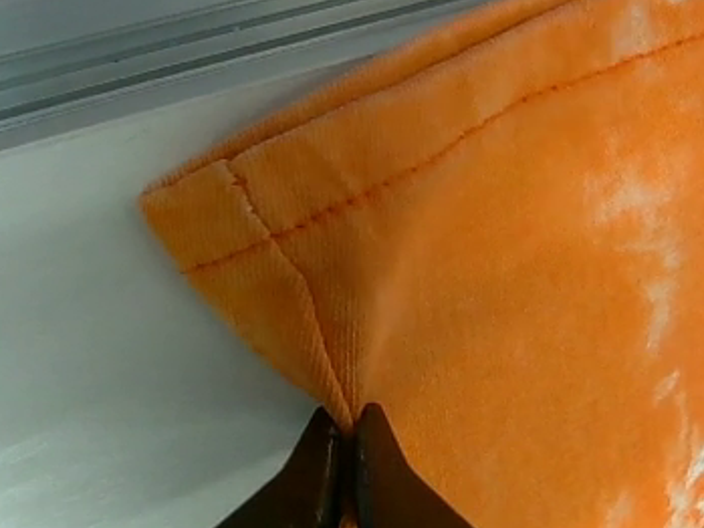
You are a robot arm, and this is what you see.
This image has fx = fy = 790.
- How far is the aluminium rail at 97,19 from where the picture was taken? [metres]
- ~0.12 metres
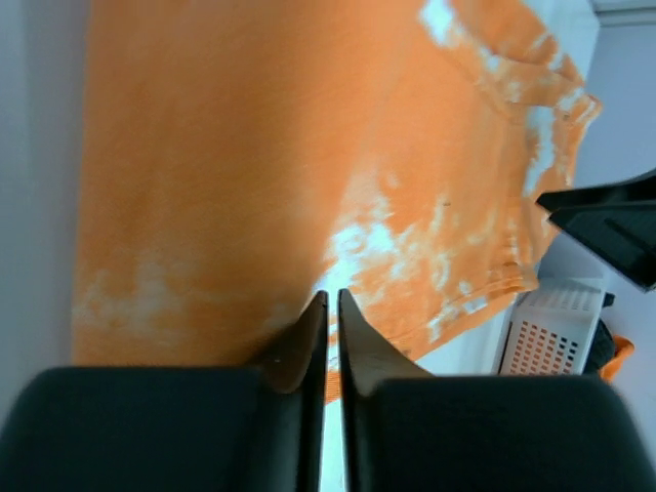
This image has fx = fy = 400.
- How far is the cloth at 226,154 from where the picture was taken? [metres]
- ~0.12 metres
